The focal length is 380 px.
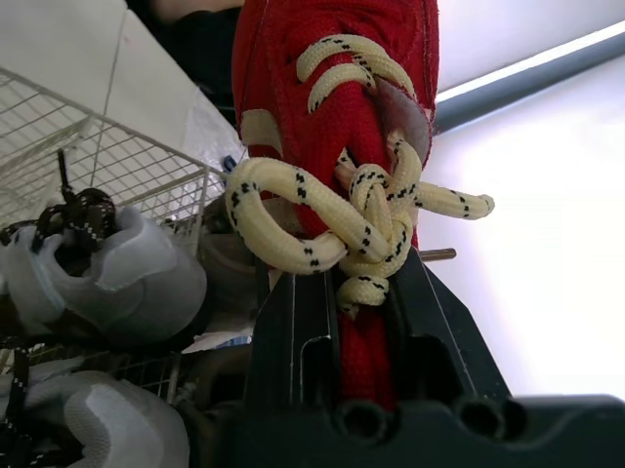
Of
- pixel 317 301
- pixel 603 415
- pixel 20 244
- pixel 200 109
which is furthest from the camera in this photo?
pixel 200 109

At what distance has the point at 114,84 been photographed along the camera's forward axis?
498 mm

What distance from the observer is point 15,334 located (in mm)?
160

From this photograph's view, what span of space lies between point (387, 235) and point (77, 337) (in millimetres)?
156

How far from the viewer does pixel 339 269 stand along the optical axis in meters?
0.072

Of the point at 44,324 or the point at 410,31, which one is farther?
the point at 44,324

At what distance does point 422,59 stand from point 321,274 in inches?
2.75

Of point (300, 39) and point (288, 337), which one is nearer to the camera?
point (288, 337)

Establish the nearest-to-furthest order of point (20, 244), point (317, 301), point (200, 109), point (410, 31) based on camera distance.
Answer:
1. point (317, 301)
2. point (410, 31)
3. point (20, 244)
4. point (200, 109)

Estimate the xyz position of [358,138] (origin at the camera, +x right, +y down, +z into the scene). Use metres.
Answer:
(0.009, -0.018, 0.072)

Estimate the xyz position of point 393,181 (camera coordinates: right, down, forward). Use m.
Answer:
(0.014, -0.009, 0.067)

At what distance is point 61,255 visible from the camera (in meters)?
0.153

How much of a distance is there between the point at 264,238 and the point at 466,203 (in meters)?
0.040

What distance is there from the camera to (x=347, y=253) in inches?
2.56

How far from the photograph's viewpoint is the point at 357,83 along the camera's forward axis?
0.247 ft

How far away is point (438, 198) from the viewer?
71 mm

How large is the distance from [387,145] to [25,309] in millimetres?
159

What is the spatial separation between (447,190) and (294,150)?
0.099 feet

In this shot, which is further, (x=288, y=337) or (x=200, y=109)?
(x=200, y=109)

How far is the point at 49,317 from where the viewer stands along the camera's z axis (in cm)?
15.2

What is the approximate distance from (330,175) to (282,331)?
0.029 m

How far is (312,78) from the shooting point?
0.077 metres

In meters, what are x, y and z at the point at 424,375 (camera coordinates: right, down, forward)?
(0.019, 0.024, 0.063)
